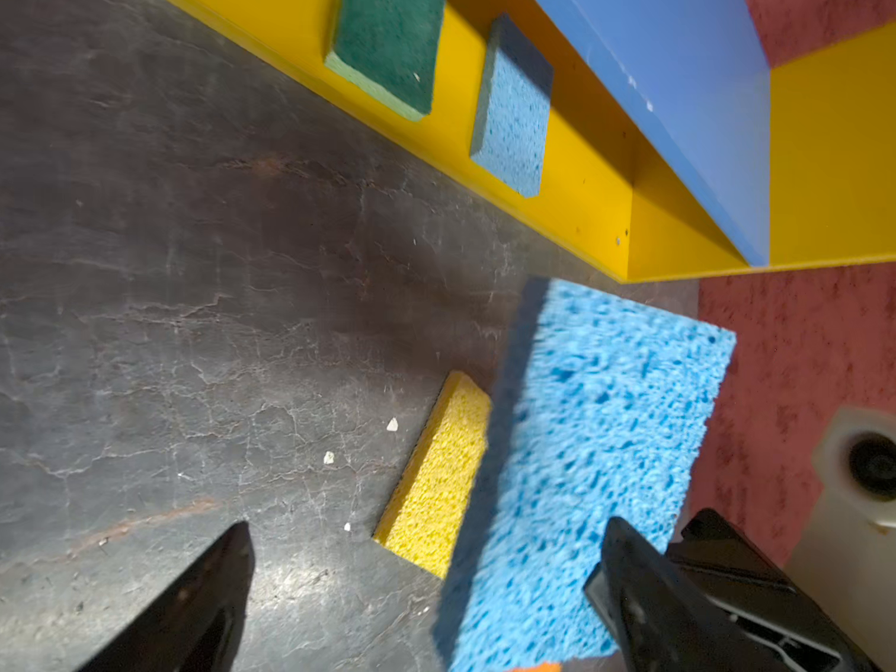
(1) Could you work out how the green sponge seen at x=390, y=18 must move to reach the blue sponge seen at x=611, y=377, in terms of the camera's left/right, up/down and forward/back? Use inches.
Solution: Right 3.1 inches, then down 7.3 inches, then back 4.8 inches.
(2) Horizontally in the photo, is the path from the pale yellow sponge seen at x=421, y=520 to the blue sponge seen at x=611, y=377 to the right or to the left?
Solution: Right.
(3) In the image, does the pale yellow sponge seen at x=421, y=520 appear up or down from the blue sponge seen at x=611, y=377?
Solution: Down.
